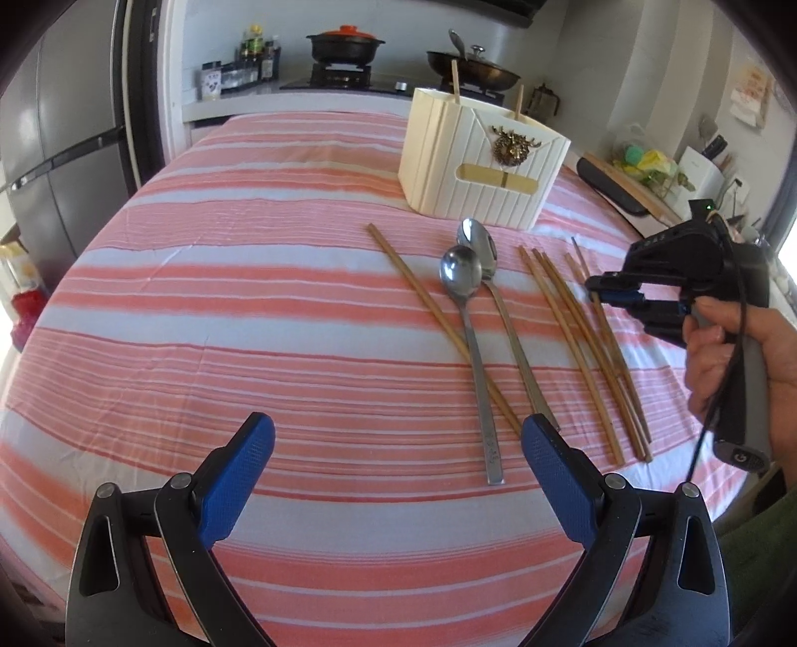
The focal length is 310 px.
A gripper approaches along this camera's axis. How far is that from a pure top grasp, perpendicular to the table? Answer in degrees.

42

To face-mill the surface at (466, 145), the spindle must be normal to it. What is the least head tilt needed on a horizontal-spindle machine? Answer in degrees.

0

